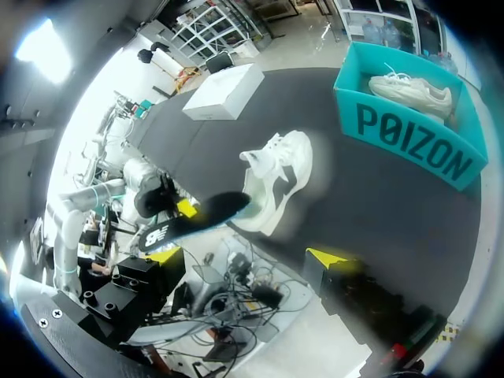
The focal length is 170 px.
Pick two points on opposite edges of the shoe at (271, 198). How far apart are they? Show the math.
True size ≈ 25.2 cm
Edge pixels: (267, 236), (278, 134)
Size in pixels = √((278 - 267)² + (236 - 134)²) = 103 px
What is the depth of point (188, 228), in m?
0.29
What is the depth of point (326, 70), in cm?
47.6
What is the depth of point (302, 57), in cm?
174.6
